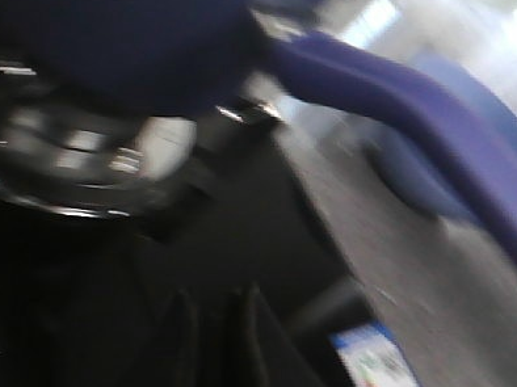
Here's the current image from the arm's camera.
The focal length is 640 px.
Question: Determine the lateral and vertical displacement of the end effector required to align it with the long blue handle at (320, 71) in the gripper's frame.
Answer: 3.7 centimetres to the right, then 2.1 centimetres up

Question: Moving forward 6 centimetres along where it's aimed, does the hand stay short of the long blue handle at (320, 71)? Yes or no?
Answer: Yes

